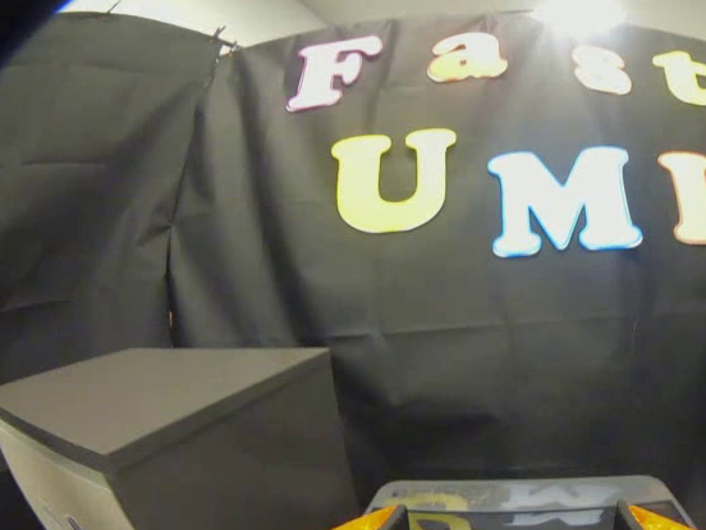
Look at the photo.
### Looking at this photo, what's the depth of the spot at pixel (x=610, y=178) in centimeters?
84.2cm

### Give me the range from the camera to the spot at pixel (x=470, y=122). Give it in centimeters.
101.9cm

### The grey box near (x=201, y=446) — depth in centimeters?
24.4cm

